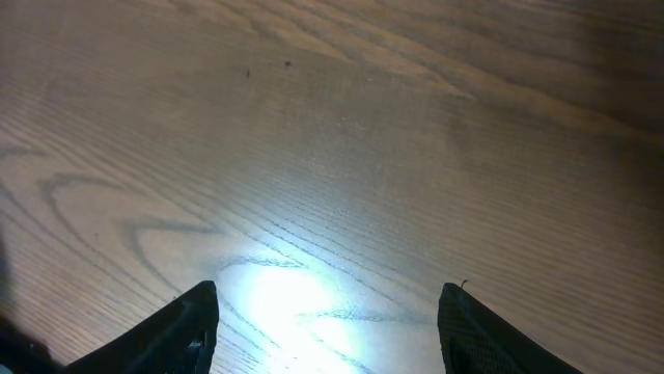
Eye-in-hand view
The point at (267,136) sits 302 millimetres from the camera.
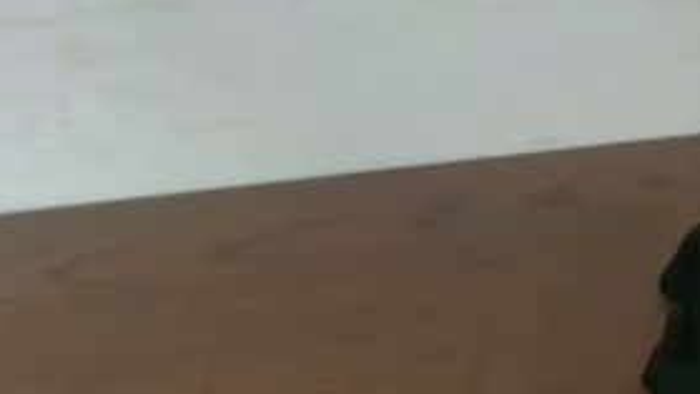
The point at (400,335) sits 432 millimetres from the camera.
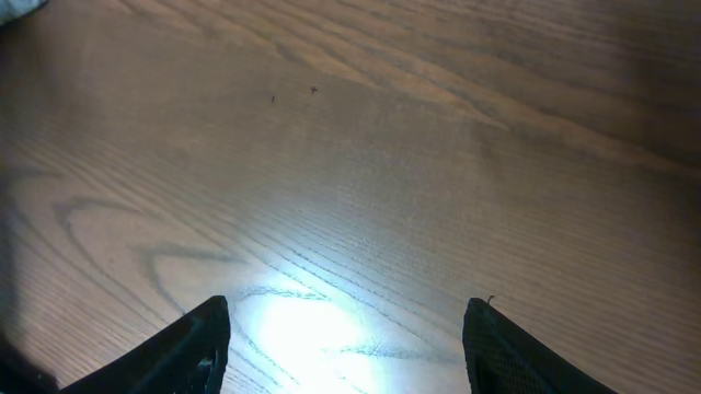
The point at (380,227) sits 289 millimetres from the camera.
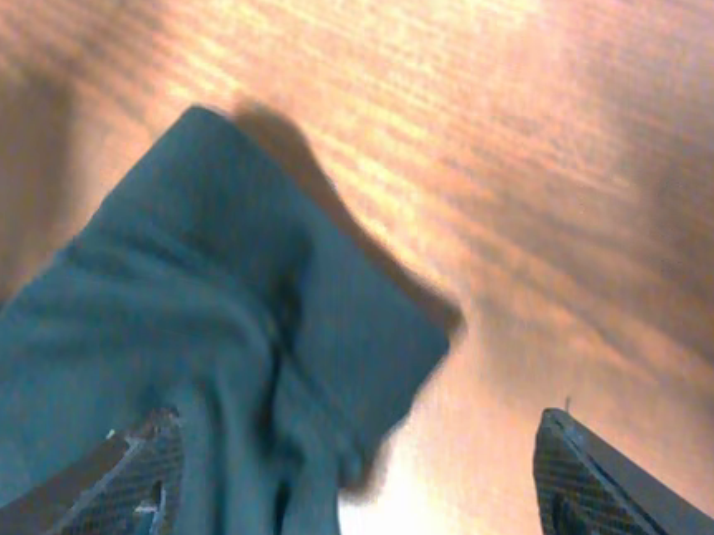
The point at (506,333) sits 258 millimetres from the camera.
